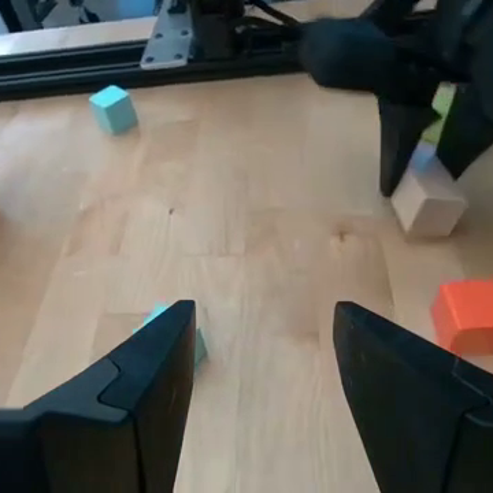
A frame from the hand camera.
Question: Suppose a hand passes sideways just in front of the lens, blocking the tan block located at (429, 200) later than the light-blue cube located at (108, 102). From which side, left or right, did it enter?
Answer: left

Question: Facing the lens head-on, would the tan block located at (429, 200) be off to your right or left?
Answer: left

